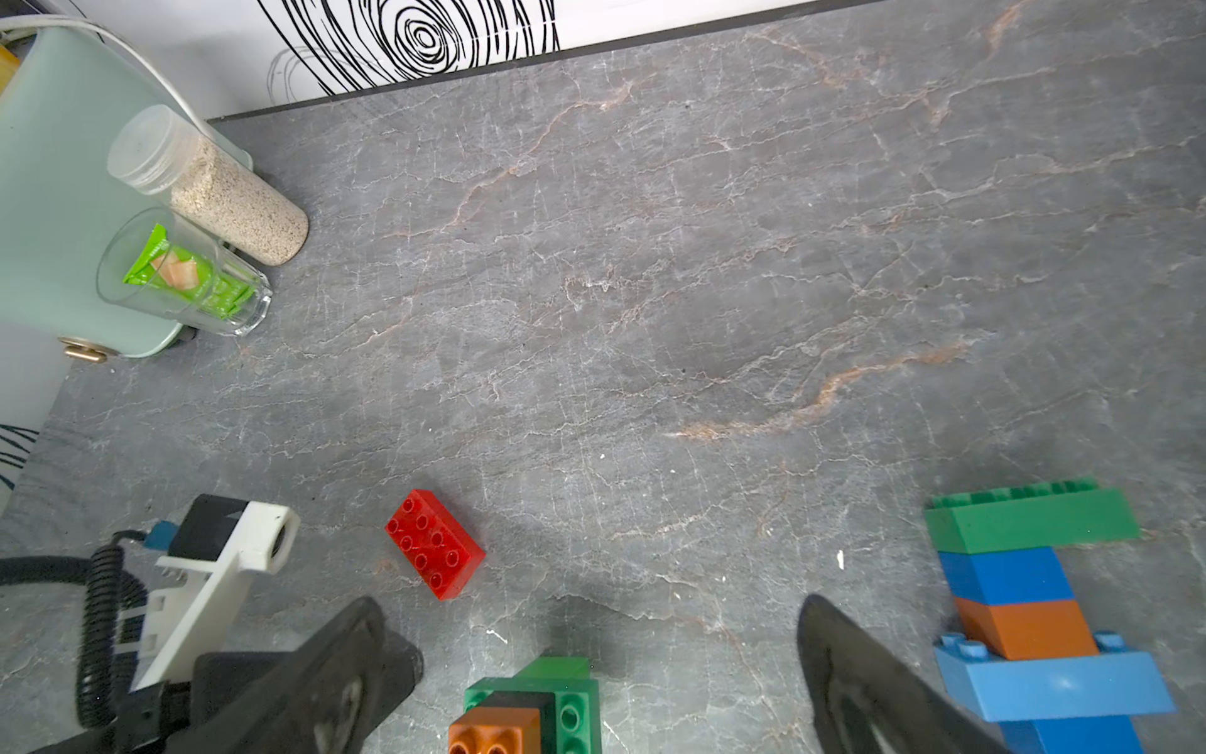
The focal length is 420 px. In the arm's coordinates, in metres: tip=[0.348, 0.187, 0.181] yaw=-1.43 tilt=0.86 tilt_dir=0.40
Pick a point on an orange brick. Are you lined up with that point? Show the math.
Orange brick: at (1027, 629)
Where the gripper would land if it went straight down: (676, 572)
Gap right in the image ≈ 0.148 m
Gap up in the image ≈ -0.016 m
Image right, in the arm's axes = (cos(yaw), sin(yaw)) = (cos(-1.43), sin(-1.43)) = (0.140, -0.990)
Image up, in the arm's axes = (-sin(yaw), cos(yaw)) = (0.990, 0.140)
Move = gap right × image right + gap up × image up = 0.148 × (0.140, -0.990) + (-0.016) × (0.990, 0.140) = (0.005, -0.149) m
Target = tip + move = (0.348, 0.187) + (0.005, -0.149) = (0.353, 0.038) m
Distance to move = √(0.005² + (-0.149)²) = 0.149 m
Lined up (within 0.02 m)? 0.149 ≥ 0.02, so no
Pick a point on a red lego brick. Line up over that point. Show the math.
Red lego brick: at (437, 545)
Where the gripper would land if it went straight down: (676, 572)
Gap right in the image ≈ -0.148 m
Gap up in the image ≈ 0.013 m
Image right, in the arm's axes = (cos(yaw), sin(yaw)) = (cos(-1.43), sin(-1.43)) = (0.140, -0.990)
Image up, in the arm's axes = (-sin(yaw), cos(yaw)) = (0.990, 0.140)
Move = gap right × image right + gap up × image up = -0.148 × (0.140, -0.990) + 0.013 × (0.990, 0.140) = (-0.008, 0.148) m
Target = tip + move = (0.348, 0.187) + (-0.008, 0.148) = (0.340, 0.335) m
Distance to move = √((-0.008)² + 0.148²) = 0.148 m
Lined up to begin with (within 0.02 m)? 0.148 ≥ 0.02, so no
